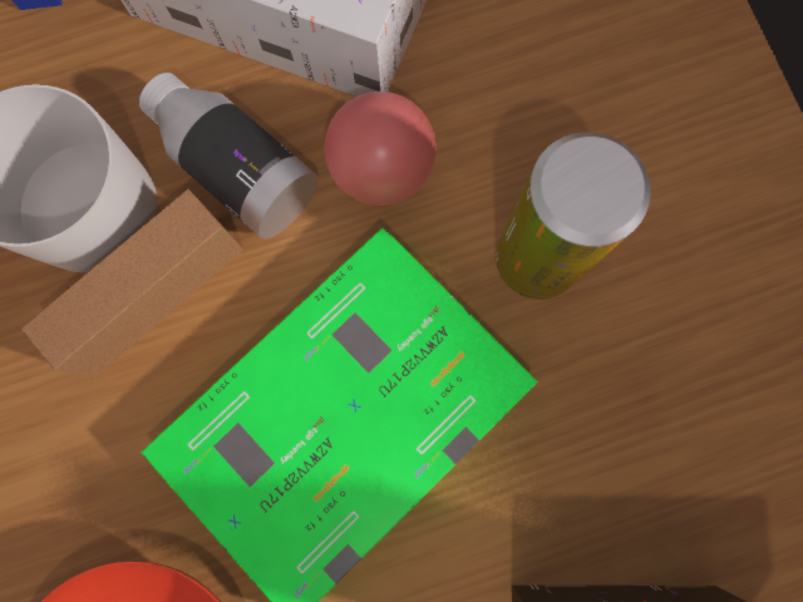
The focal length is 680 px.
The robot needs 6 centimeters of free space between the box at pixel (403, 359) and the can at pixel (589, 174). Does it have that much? no
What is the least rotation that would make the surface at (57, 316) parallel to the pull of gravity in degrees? 90
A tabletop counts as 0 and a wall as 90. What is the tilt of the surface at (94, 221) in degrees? 89
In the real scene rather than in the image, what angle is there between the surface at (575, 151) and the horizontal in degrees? 0
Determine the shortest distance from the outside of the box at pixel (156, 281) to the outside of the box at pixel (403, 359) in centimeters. 6
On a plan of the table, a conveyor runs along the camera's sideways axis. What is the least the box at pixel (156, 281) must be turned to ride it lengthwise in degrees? 42
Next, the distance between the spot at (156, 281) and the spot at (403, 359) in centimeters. 14
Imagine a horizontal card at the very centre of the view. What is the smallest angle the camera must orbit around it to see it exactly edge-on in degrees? 79
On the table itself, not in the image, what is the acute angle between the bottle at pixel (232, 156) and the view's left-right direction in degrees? 41
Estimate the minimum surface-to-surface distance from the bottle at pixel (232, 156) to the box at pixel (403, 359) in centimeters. 5
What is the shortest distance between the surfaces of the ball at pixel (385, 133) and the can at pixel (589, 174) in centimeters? 6
